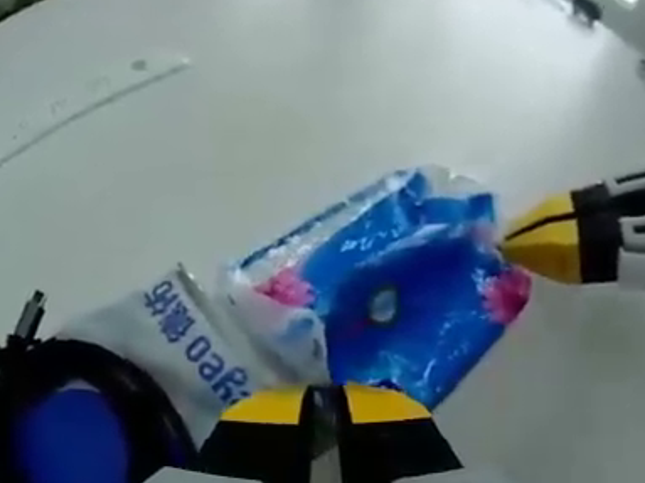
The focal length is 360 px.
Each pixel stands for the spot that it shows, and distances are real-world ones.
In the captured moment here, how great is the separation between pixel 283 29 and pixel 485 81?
0.225 m

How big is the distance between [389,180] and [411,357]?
0.326ft

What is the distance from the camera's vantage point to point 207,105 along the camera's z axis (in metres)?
0.249

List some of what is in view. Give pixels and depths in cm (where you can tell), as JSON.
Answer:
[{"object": "crinkly blue plastic packet", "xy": [406, 283], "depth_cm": 15.9}, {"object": "bagged black cable coil", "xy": [53, 435]}]

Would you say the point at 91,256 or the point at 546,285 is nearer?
the point at 91,256

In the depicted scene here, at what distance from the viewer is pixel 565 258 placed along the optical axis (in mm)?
144

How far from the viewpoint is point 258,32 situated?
0.328 m

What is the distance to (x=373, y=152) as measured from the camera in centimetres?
23.6

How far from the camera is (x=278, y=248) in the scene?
0.180 meters

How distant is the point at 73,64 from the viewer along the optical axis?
0.281 meters

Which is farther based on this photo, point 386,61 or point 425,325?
point 386,61

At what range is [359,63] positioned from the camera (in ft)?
1.007

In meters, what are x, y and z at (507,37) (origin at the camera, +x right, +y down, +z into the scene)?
(0.289, -0.313, 0.435)

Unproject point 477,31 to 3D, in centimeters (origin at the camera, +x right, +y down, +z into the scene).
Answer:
(22.8, -30.5, 42.1)

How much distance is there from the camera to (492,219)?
17.9cm

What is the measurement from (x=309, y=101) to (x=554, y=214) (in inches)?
7.54

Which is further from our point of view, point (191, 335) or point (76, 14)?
point (76, 14)

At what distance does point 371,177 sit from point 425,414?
0.534 ft
